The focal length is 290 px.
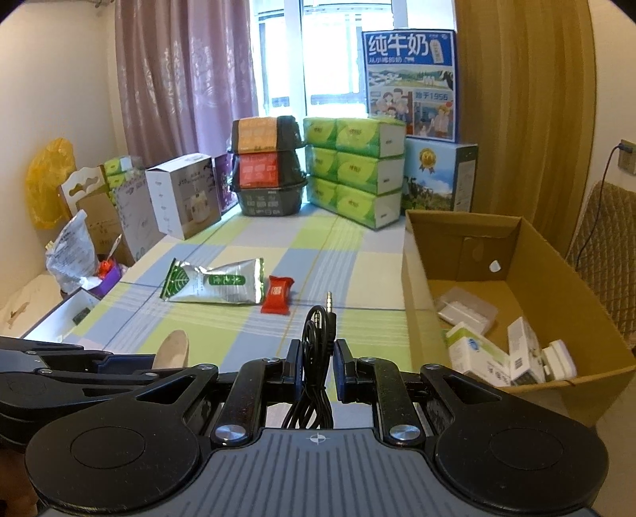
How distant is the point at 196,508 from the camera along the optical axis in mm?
34

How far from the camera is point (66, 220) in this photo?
1112 millimetres

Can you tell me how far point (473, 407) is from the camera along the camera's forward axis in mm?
61

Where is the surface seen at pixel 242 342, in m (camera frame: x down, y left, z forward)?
(0.094, 0.106, 0.405)

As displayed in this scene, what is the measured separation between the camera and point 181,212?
650mm

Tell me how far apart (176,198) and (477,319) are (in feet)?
2.144

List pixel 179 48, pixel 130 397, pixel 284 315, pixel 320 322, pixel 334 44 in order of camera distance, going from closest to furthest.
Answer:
pixel 130 397 → pixel 320 322 → pixel 284 315 → pixel 179 48 → pixel 334 44

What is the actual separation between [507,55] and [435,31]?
0.846ft

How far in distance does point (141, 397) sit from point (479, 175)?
2.871 ft

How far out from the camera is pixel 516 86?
0.545m

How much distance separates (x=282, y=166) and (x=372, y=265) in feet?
1.106

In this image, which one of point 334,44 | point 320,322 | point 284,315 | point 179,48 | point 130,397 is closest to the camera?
point 130,397

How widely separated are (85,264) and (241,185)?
0.871 metres

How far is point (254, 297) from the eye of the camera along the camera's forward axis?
47.7 centimetres

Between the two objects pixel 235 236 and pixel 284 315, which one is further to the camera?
pixel 235 236

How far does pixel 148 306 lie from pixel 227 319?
6.75 inches

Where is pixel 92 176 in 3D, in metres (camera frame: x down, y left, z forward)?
(-0.547, 1.246, 1.234)

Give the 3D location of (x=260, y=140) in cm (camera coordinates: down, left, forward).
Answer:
(-32.1, 13.5, 65.4)

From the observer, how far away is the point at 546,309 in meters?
0.333

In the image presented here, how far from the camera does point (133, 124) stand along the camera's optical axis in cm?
154.4

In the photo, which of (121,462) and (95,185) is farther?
(95,185)

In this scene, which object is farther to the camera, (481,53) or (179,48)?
(179,48)

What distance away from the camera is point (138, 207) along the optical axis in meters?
1.219
